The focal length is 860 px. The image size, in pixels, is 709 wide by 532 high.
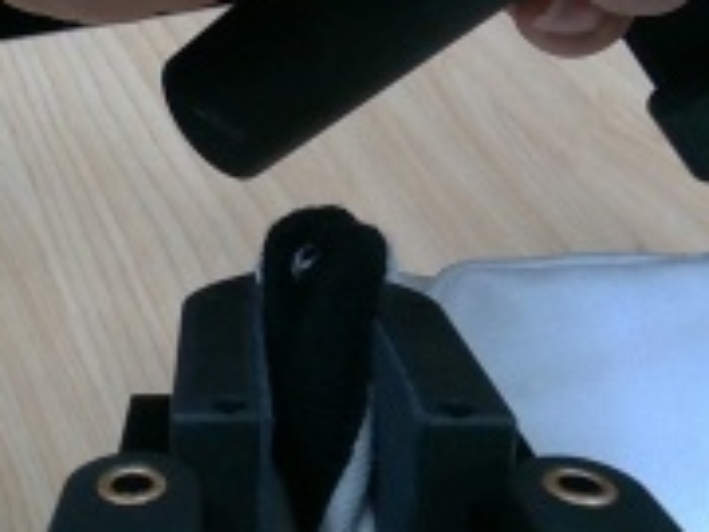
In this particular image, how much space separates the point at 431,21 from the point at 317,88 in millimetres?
18

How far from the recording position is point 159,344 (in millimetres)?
233

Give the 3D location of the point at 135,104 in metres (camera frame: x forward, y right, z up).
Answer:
(0.309, -0.081, 0.059)

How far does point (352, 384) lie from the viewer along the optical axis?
91mm

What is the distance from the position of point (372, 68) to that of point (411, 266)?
14.9 cm

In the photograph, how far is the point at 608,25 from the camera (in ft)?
0.400

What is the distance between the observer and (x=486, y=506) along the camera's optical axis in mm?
76

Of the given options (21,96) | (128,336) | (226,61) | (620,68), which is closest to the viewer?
(226,61)

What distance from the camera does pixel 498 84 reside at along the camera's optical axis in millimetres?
356

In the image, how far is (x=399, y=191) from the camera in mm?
299

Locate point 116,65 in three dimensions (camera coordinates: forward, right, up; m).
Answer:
(0.325, -0.093, 0.078)

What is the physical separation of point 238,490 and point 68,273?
188mm

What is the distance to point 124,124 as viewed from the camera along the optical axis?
0.300 m

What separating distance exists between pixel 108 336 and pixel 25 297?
2.8 cm

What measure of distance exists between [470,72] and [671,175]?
0.086 meters

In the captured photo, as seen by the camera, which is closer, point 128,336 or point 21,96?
point 128,336

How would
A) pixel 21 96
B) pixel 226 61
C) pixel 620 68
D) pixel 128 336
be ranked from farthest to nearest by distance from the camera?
pixel 620 68
pixel 21 96
pixel 128 336
pixel 226 61

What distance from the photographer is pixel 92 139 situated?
0.955ft

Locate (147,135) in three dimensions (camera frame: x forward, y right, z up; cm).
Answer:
(29.7, -7.4, 4.6)

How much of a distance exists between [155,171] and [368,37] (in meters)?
0.175

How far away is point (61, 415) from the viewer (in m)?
0.211

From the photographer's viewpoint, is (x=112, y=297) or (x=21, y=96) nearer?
(x=112, y=297)
